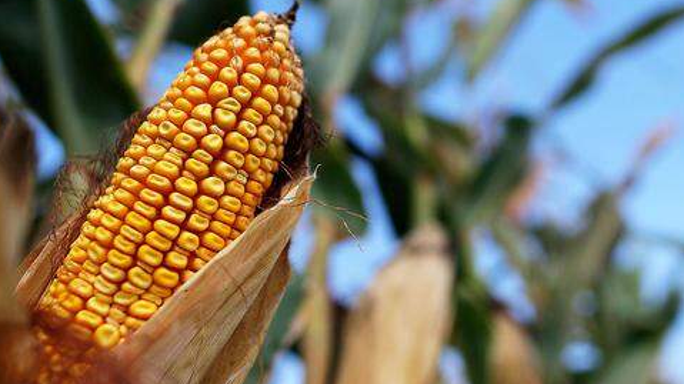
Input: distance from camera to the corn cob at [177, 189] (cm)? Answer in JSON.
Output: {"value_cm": 46.4}
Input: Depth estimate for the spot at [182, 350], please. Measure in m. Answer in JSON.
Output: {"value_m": 0.427}
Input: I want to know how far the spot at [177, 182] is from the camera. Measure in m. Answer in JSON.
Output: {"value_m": 0.464}
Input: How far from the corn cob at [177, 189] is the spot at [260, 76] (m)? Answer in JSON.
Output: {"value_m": 0.051}
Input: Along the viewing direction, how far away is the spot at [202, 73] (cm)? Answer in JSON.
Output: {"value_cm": 47.1}
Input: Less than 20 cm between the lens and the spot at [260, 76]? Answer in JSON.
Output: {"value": false}
